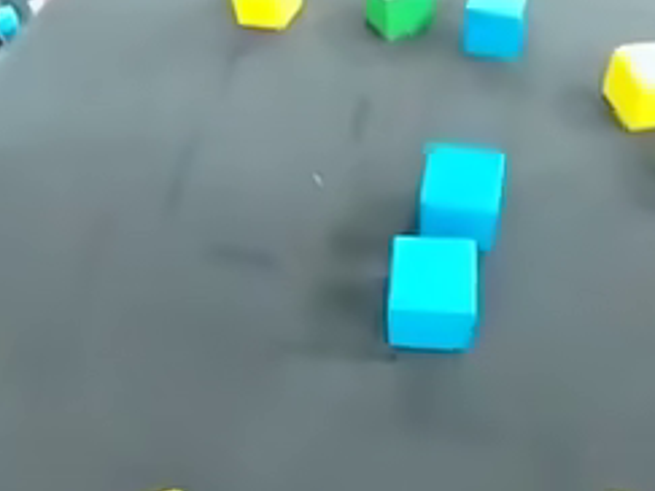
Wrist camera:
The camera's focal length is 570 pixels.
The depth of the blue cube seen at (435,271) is 20 centimeters.
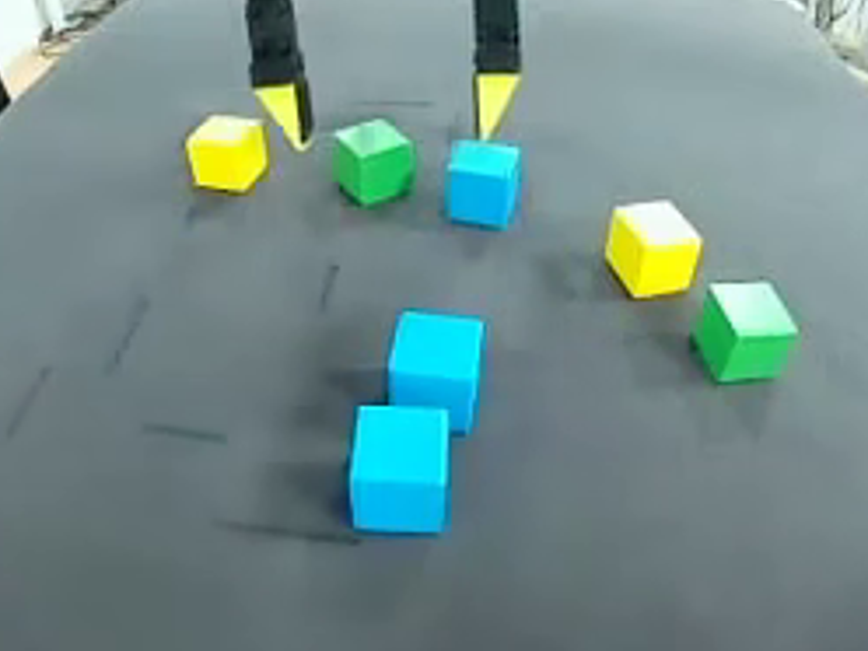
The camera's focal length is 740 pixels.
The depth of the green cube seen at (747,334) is 26 centimeters.
